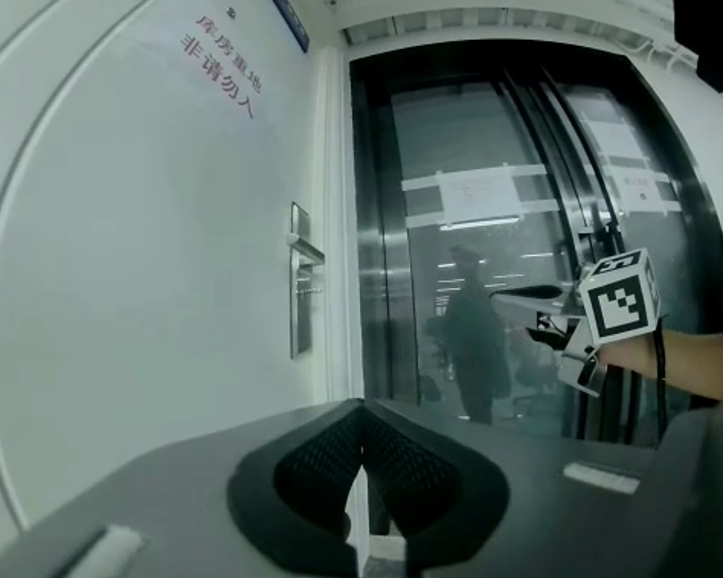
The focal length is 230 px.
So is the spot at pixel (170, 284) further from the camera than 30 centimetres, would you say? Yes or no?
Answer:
no
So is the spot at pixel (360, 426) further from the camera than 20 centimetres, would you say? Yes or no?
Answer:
no
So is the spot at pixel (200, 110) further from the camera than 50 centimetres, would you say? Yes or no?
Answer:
no
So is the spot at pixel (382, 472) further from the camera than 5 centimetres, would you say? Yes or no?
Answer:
yes
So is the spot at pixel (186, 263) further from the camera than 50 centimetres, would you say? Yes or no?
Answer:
no
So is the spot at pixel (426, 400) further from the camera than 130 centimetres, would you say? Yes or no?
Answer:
no
